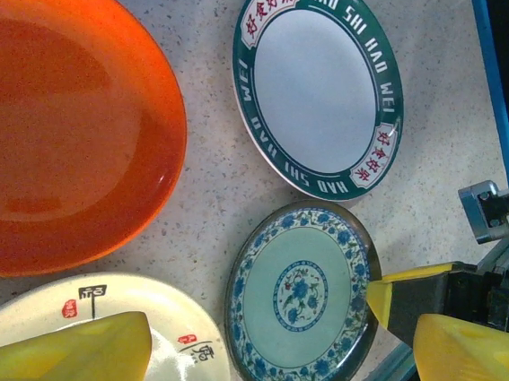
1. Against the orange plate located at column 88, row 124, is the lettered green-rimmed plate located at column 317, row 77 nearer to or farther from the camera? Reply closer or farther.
Farther.
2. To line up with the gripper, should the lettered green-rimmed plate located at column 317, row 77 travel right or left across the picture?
Left.
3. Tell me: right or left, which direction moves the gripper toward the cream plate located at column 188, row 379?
Left.
